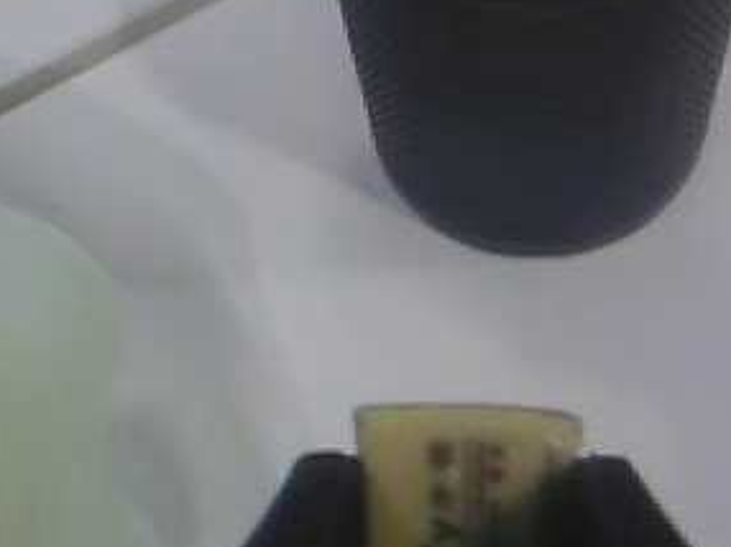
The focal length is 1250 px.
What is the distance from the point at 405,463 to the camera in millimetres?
110

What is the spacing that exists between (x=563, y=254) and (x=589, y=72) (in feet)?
0.246

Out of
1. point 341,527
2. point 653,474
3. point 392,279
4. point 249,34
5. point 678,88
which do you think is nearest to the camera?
point 341,527

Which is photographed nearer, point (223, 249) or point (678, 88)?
point (678, 88)

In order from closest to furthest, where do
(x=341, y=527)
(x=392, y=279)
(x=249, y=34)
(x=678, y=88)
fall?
(x=341, y=527) < (x=678, y=88) < (x=392, y=279) < (x=249, y=34)

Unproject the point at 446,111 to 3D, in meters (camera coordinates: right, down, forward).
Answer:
(0.015, -0.030, 0.231)

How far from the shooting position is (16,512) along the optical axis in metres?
0.261

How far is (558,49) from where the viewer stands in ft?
0.660

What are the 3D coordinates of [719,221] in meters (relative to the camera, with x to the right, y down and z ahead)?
(0.079, -0.012, 0.277)

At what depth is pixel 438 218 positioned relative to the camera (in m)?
0.284

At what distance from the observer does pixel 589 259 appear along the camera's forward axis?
278 millimetres

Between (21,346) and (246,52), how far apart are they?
0.335 feet

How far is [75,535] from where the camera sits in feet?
0.848

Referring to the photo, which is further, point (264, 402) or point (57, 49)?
point (57, 49)

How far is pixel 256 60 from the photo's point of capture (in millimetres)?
308

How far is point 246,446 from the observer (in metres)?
0.271

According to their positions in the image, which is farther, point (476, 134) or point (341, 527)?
point (476, 134)

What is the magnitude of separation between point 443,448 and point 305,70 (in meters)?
0.207

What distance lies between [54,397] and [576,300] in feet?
0.364

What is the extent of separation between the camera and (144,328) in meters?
0.284

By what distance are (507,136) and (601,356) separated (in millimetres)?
61

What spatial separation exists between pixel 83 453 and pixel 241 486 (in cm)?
3.8

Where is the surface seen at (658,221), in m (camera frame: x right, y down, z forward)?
(0.066, -0.012, 0.279)
